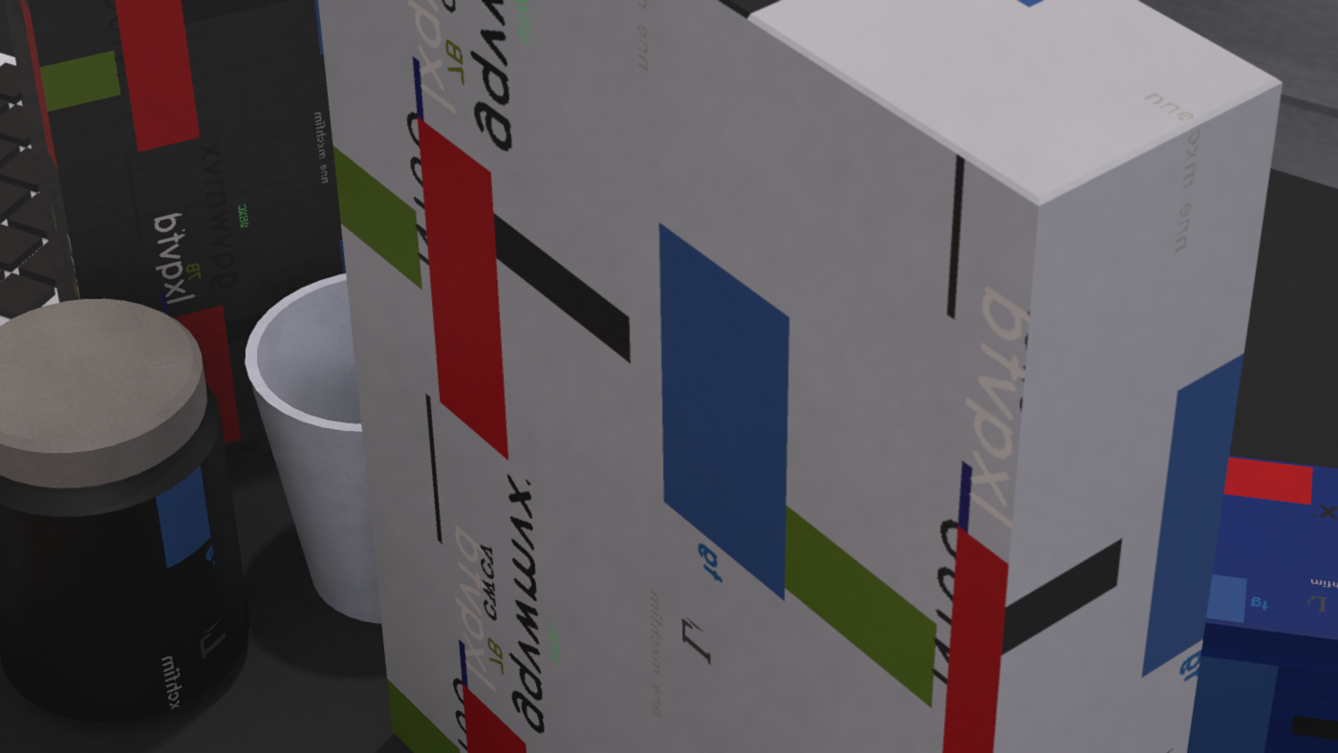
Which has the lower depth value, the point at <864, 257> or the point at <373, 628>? The point at <864, 257>.
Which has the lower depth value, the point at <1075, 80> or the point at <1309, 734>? The point at <1075, 80>.
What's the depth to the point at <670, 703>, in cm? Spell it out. Sixty-two centimetres.
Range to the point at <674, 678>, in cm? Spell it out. Sixty-one centimetres.
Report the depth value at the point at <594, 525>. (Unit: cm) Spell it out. Sixty-one centimetres.
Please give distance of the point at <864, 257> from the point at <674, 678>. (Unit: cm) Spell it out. Fifteen centimetres.
